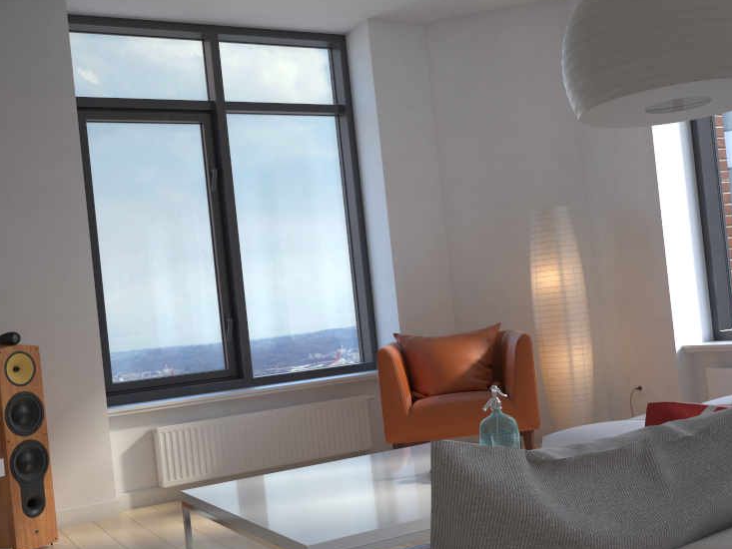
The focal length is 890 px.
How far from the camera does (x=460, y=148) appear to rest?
621 centimetres

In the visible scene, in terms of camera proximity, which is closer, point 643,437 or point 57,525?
point 643,437

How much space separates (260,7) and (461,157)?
1.67m

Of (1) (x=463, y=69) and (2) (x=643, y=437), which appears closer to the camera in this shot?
(2) (x=643, y=437)

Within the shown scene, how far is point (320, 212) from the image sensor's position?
20.7 ft

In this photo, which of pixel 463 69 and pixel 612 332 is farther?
pixel 463 69

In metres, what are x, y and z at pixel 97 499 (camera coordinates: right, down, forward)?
(-1.51, 1.26, 5.00)

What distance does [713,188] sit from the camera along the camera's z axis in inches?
217

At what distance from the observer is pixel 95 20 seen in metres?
5.60

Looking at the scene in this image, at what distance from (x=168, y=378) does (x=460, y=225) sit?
2.23m

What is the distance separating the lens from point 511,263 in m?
6.09

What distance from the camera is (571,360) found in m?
5.45

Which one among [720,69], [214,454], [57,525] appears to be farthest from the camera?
[214,454]

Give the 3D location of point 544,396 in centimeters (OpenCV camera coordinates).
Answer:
(123, 84, 600)

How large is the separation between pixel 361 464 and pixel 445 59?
12.5ft

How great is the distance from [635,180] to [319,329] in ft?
7.74

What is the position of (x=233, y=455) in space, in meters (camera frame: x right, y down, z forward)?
(-0.81, 1.11, 5.43)

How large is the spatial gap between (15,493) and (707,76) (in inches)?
143

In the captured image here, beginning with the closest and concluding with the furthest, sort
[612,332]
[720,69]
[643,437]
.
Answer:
[643,437], [720,69], [612,332]

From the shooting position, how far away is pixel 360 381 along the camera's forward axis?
5987 mm

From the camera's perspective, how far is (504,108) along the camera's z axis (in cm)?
612

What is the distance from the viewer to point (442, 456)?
780mm

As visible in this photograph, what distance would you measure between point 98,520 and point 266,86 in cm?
306
